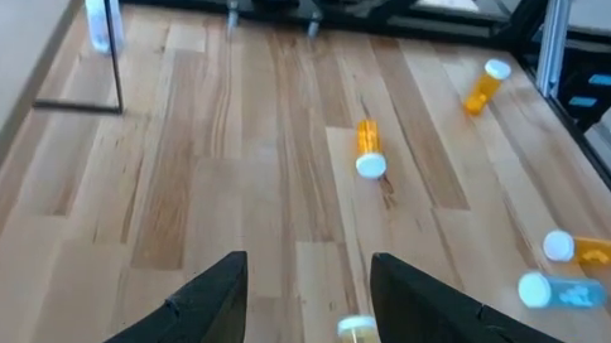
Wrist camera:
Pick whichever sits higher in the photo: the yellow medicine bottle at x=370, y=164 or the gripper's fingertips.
the yellow medicine bottle at x=370, y=164
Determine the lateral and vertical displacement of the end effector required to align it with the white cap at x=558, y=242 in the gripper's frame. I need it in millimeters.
right: 234, down: 100
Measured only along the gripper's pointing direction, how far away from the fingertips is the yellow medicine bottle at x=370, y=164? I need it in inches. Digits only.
10.8
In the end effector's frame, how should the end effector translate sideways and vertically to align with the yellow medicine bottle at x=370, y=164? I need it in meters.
right: 0.074, down: 0.042
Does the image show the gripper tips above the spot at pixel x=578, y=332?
yes
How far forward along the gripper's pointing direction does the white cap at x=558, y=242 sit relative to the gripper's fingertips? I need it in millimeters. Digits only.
226
